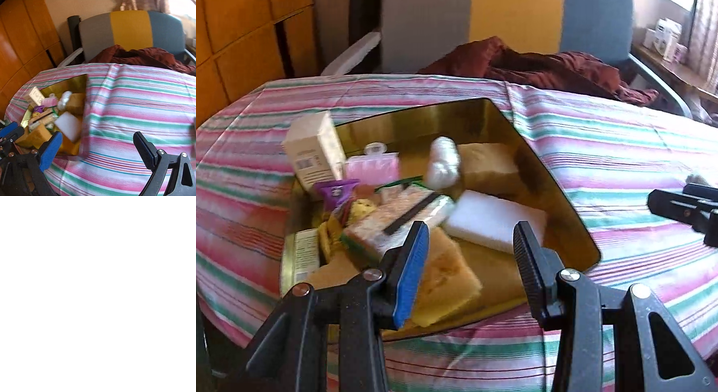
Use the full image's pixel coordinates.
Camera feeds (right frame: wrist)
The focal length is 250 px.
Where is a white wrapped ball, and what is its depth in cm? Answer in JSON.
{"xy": [441, 162], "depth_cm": 28.5}
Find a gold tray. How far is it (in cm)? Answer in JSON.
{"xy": [553, 187], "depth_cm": 24.6}
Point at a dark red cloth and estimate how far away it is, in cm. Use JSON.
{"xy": [536, 69], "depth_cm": 61.6}
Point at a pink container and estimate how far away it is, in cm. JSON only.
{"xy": [373, 163], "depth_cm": 28.1}
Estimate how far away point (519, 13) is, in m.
0.851
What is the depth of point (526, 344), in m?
0.171
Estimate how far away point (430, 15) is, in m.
0.870
